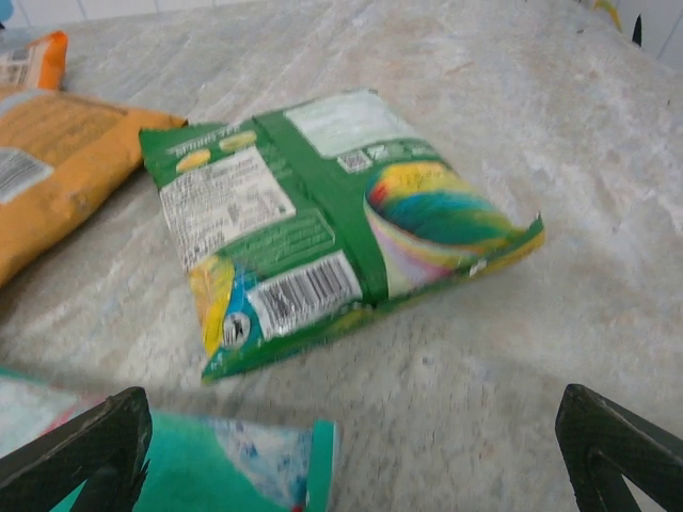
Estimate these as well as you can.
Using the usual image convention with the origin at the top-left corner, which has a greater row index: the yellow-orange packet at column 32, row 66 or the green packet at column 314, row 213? the green packet
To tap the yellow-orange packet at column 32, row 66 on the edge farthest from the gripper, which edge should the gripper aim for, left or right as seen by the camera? left
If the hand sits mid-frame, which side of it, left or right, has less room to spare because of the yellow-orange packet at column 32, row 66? left
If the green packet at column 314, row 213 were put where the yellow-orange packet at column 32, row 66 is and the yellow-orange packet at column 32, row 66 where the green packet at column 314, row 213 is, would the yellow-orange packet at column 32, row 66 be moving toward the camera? yes
